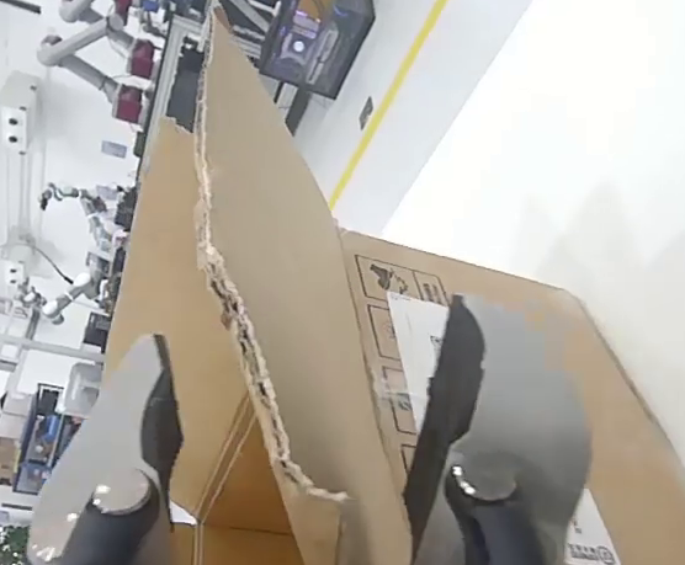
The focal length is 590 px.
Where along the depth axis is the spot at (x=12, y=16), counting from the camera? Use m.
~5.229 m
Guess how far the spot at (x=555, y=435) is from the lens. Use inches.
~3.3 in
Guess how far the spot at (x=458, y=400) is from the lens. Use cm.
~9.9 cm
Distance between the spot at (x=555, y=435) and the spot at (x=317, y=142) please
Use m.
~2.801 m
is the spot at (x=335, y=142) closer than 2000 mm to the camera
no
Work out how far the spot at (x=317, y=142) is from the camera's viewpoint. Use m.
~2.802 m
